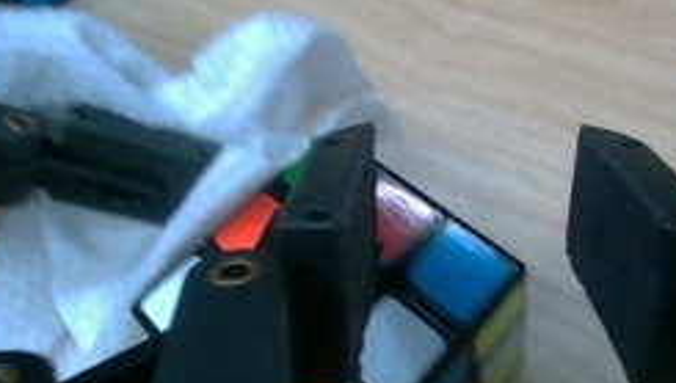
> what is distance of pixel column 641, row 367 to the camera
Report lengths in cm. Number only.
7.6
> I need to know which of pixel column 412, row 373 and pixel column 122, row 28 is farther from the camera.
pixel column 122, row 28
> If you measured from the camera, how much farther would pixel column 37, row 23 be than pixel column 238, row 373? Report lengths in cm. Number only.
7.2
> Ranking pixel column 73, row 67 and pixel column 412, row 53 by distance from the camera, which comes out farther?
pixel column 412, row 53
> What is the distance between pixel column 122, row 28 and pixel column 238, row 373, measured point to point? Report lengths in cm. Number only.
24.6
> Measure how far pixel column 412, row 53 and pixel column 641, row 367 are from each other. Report lengths in cm. Number only.
16.4
> Distance, pixel column 412, row 373 to pixel column 73, row 67? Report lengths in cm. Number only.
9.3
